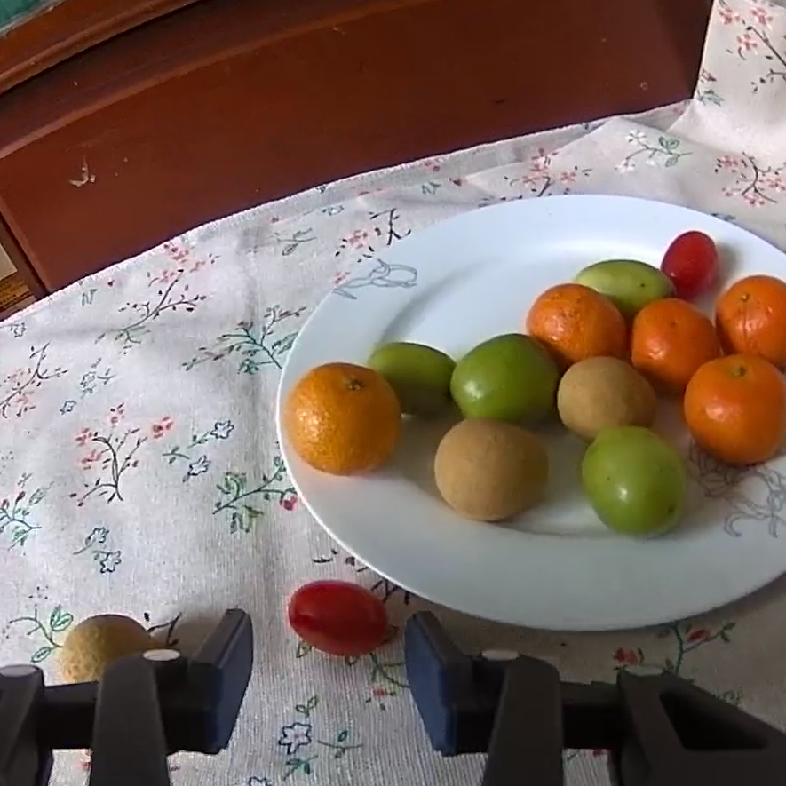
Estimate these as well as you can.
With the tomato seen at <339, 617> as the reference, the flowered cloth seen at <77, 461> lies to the left in the picture.
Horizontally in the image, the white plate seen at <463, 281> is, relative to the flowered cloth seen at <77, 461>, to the right.
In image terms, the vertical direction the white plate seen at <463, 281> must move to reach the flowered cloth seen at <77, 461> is down.
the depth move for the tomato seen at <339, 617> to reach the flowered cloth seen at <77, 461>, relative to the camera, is farther
